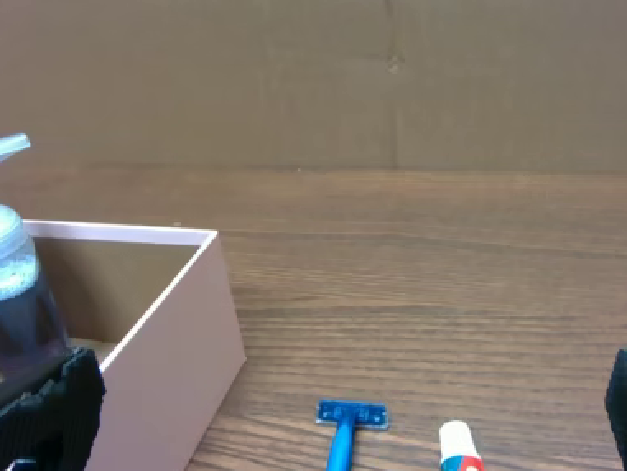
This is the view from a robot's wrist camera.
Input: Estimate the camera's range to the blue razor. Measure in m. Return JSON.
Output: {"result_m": 0.308}
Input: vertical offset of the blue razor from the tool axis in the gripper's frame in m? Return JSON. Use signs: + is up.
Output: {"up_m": -0.179}
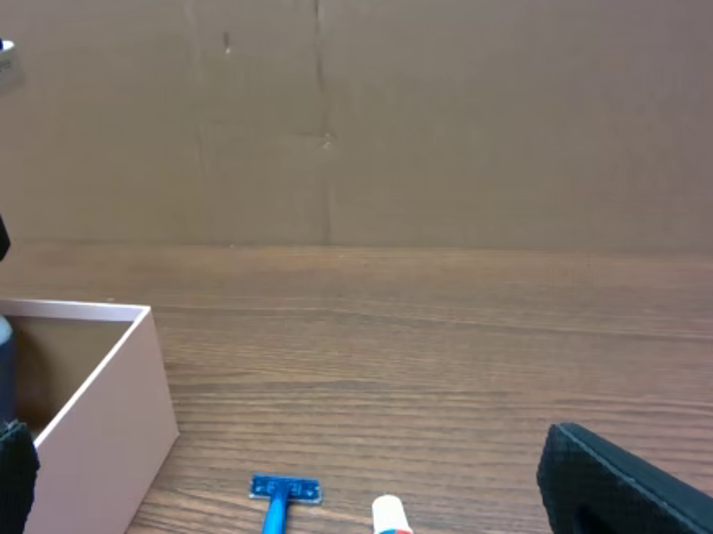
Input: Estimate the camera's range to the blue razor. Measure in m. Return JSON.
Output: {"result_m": 0.309}
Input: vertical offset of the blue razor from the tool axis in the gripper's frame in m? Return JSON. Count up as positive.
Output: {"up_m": -0.180}
